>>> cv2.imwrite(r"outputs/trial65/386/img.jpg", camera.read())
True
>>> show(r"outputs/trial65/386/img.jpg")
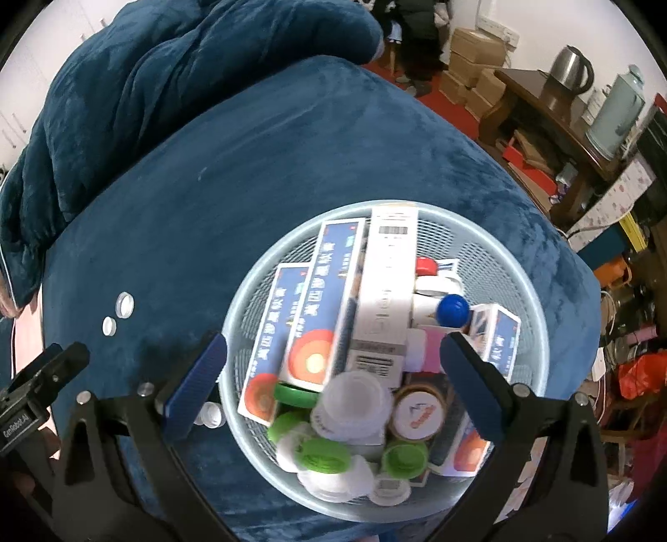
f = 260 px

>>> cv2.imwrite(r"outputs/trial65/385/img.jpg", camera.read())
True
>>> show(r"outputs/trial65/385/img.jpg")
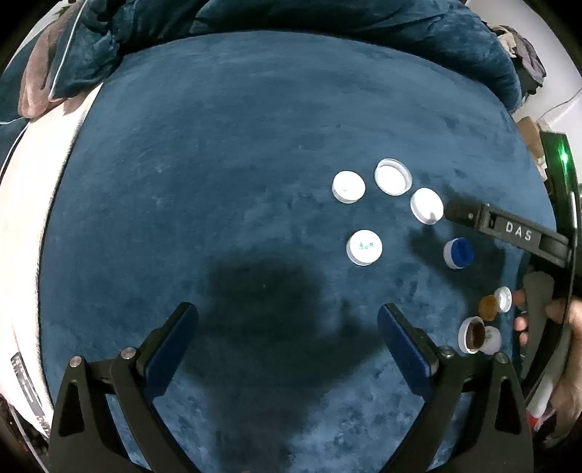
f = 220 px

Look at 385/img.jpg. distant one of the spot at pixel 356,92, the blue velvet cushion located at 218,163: spot at pixel 356,92
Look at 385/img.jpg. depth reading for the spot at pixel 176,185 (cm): 19
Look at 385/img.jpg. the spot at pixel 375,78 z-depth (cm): 26
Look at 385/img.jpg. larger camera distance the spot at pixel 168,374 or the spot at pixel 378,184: spot at pixel 378,184
